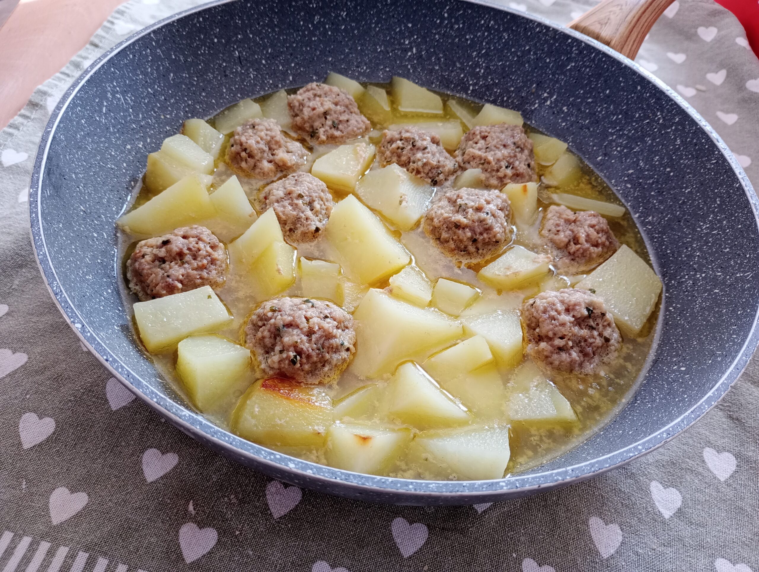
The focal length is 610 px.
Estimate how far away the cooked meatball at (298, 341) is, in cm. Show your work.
Endpoints: (243, 340), (355, 340)
Actual size ≈ 4.5 cm
Size in the image = 355 − 243 = 112 px
Distance = focal length × actual size ÷ size in the image = 610 × 4.5 ÷ 112 = 24.5 cm
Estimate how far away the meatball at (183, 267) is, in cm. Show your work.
Endpoints: (126, 270), (227, 252)
Actual size ≈ 4.4 cm
Size in the image = √((227 − 126)² + (270 − 252)²) = 103 px
Distance = focal length × actual size ÷ size in the image = 610 × 4.4 ÷ 103 = 26.1 cm
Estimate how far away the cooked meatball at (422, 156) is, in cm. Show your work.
Endpoints: (381, 138), (457, 169)
Actual size ≈ 4.4 cm
Size in the image = √((457 − 381)² + (169 − 138)²) = 82 px
Distance = focal length × actual size ÷ size in the image = 610 × 4.4 ÷ 82 = 32.7 cm
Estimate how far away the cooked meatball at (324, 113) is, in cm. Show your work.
Endpoints: (291, 123), (370, 123)
Actual size ≈ 4.5 cm
Size in the image = 370 − 291 = 79 px
Distance = focal length × actual size ÷ size in the image = 610 × 4.5 ÷ 79 = 34.7 cm
